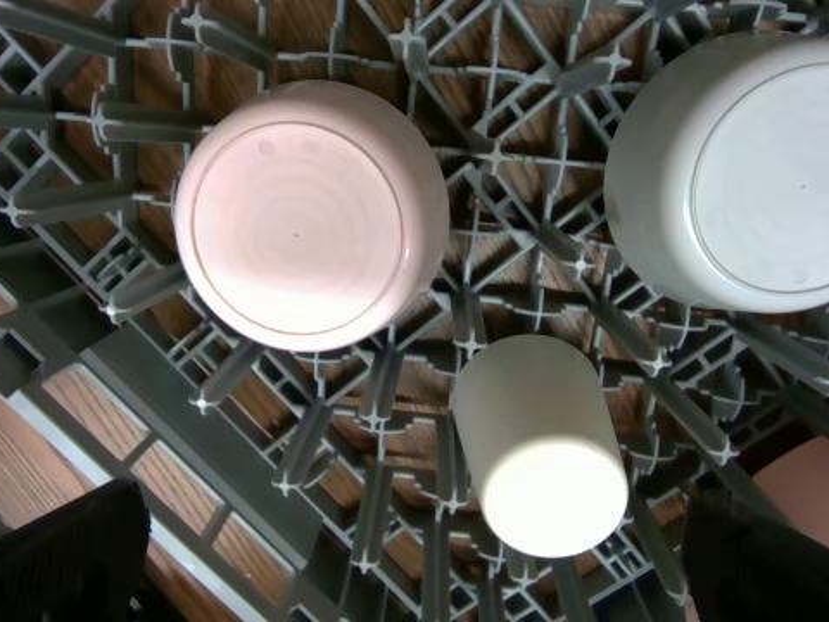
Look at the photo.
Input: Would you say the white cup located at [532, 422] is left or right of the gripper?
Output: right
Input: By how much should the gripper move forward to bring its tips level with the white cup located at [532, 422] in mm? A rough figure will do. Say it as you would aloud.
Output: one hundred five millimetres
